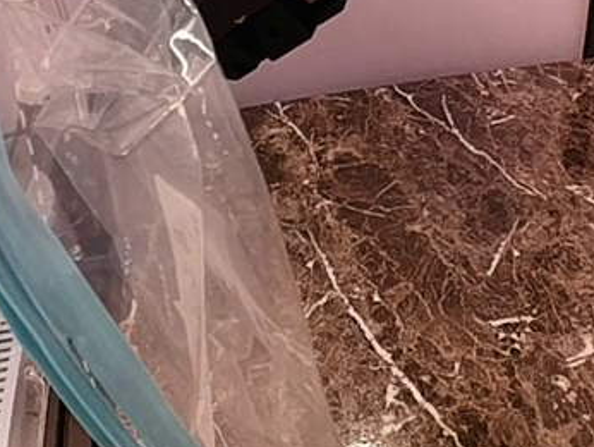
Estimate the real-world distance between the spot at pixel (356, 198) and the spot at pixel (553, 418). Answer in meters. Answer in JSON. -> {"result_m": 0.30}
The spot at pixel (273, 145) — depth in meters? Answer in JSON. -> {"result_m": 0.68}
Of the spot at pixel (356, 198) and the spot at pixel (414, 69), which one is farther from the camera? Answer in JSON. -> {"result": "spot at pixel (414, 69)"}
How far off is the spot at pixel (553, 418) from whoever took this picture in meters? Answer in JSON. -> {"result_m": 0.38}
the depth at the spot at pixel (557, 21) in meters? Answer in JSON. -> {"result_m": 0.82}
The spot at pixel (337, 81) is how far from the camera in meters? Answer in JSON. -> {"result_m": 0.81}
